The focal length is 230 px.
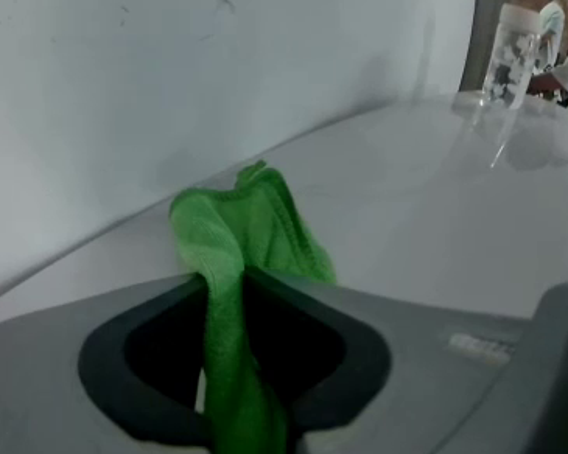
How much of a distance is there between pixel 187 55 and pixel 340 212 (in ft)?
0.457

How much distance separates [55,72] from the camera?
0.061 meters

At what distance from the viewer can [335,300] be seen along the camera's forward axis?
86 millimetres

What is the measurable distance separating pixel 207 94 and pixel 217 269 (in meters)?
0.107

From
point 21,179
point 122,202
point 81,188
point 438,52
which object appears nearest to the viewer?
point 21,179

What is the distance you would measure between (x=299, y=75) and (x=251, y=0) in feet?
0.251

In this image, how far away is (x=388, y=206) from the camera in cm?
16.6

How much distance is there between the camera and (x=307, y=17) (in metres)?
0.138

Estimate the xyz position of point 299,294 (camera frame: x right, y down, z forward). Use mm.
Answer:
(6, 25, 91)

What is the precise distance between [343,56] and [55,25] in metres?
0.234

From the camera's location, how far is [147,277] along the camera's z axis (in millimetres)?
128

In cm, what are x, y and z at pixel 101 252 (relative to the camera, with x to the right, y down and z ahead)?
(-11.4, 2.4, 12.8)

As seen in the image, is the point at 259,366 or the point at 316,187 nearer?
the point at 259,366

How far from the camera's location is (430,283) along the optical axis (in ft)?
0.437

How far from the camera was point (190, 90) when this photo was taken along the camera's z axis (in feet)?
0.386

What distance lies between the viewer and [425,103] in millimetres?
275

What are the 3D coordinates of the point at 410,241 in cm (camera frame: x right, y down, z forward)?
(7.9, 1.2, 14.9)

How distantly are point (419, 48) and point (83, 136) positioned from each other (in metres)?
0.481

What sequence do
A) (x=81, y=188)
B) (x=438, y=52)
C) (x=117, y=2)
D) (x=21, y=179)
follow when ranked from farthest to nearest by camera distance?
1. (x=438, y=52)
2. (x=81, y=188)
3. (x=21, y=179)
4. (x=117, y=2)

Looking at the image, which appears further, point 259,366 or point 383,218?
point 383,218

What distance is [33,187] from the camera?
0.284ft

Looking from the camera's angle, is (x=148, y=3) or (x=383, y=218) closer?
(x=148, y=3)

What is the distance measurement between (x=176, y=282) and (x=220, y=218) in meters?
0.041
